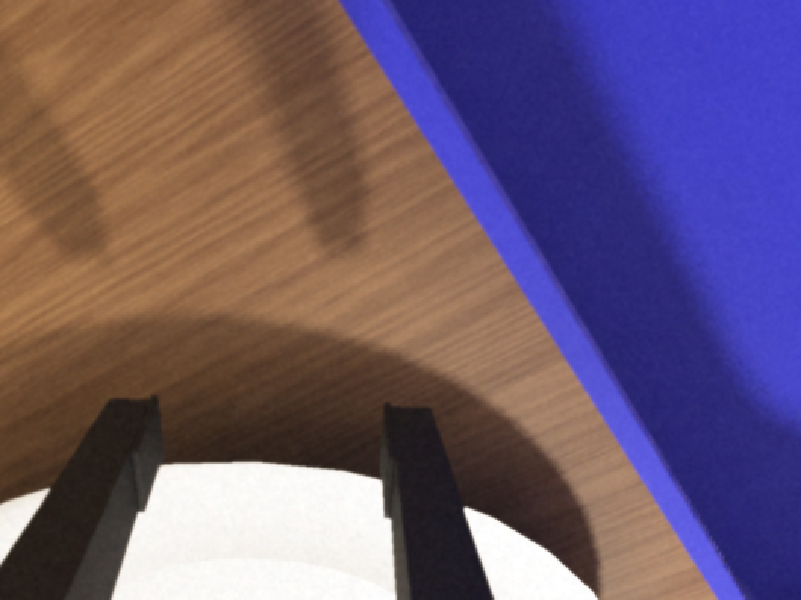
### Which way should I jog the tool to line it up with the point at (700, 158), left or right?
Right

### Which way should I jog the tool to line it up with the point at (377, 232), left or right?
Right

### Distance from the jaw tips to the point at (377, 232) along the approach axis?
About 0.7 inches

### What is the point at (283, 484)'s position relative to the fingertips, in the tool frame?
0.0 inches to the right, then 0.7 inches down, then 0.2 inches forward

